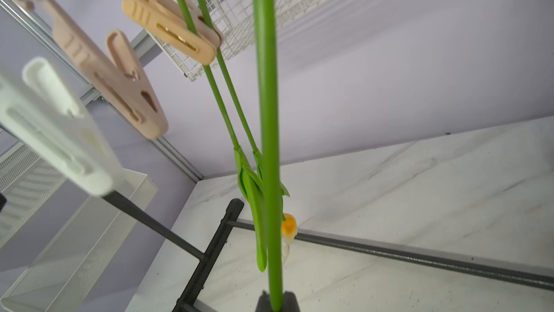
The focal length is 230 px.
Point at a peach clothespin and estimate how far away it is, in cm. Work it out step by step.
Location: (146, 11)
Opposite edges: (144, 29), (161, 4)
Span in pixels = sqrt((161 - 144)^2 + (29 - 4)^2) = 30 px
Actual span ≈ 2.0 cm
Distance from the camera = focal length * actual span / span in pixels = 230 * 2.0 / 30 = 15.3 cm
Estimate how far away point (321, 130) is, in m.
0.53
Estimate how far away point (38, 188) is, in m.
0.46
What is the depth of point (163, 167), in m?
0.78
